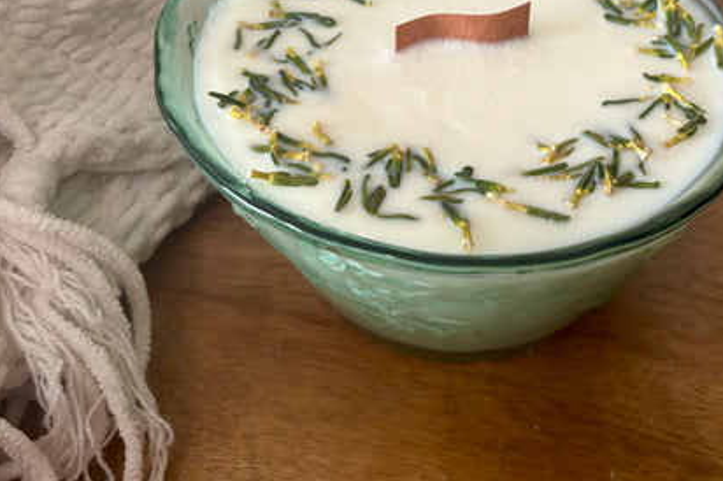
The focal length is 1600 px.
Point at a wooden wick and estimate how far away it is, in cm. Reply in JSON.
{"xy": [465, 27], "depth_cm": 39.6}
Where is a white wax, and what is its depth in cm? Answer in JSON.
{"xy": [469, 93], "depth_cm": 38.2}
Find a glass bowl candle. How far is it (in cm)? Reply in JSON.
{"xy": [467, 97], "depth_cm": 38.1}
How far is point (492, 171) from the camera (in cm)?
36.1
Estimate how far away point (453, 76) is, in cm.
38.7
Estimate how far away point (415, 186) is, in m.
0.356
